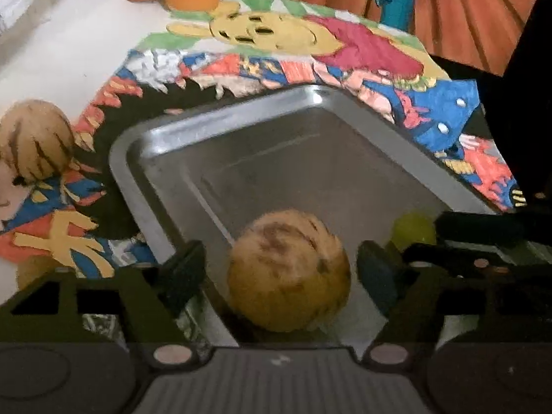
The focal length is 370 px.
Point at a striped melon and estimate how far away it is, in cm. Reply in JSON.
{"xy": [289, 271], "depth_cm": 13.5}
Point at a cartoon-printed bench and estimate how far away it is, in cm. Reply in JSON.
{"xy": [89, 227], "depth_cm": 18.3}
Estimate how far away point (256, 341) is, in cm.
14.8
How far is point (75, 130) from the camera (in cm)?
24.2
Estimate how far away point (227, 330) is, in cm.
14.5
